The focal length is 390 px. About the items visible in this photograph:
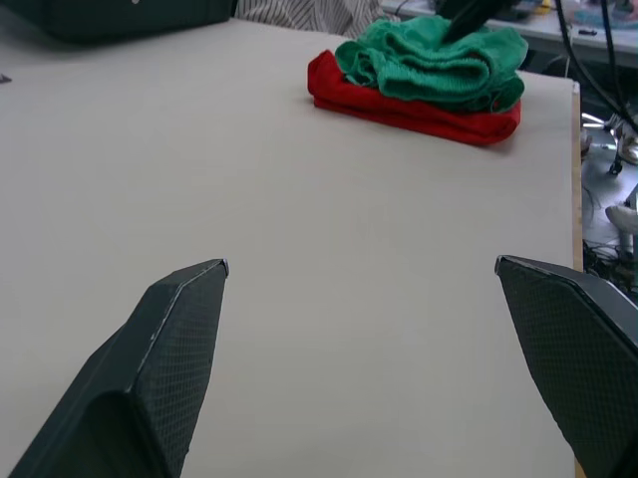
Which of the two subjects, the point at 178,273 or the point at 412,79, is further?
the point at 412,79

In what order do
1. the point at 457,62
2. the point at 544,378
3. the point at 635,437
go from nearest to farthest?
the point at 635,437 < the point at 544,378 < the point at 457,62

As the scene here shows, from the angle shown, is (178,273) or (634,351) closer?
(634,351)

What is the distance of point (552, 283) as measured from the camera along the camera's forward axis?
0.078 metres

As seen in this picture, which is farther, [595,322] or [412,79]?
[412,79]

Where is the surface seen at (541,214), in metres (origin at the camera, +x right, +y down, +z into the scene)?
(0.165, -0.017, 0.288)

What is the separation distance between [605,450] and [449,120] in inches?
14.29

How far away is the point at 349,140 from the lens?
36.5 centimetres

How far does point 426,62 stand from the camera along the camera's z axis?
0.383 metres

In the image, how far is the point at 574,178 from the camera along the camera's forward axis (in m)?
0.336

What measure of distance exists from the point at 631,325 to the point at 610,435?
1.8cm

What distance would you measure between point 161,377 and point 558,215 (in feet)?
1.008

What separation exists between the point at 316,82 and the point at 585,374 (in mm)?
411

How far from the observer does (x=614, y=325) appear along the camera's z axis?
62 mm

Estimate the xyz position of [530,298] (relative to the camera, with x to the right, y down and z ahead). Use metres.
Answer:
(0.047, 0.013, 0.086)

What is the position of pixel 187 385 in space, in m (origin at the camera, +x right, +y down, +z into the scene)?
(-0.024, 0.027, 0.071)

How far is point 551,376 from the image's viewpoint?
77 mm

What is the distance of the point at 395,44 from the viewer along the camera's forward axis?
1.335 ft

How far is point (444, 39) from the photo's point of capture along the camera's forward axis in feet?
1.362

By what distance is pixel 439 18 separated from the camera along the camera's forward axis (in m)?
0.440

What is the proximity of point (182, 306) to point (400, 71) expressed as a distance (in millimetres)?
374

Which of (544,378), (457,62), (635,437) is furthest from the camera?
(457,62)
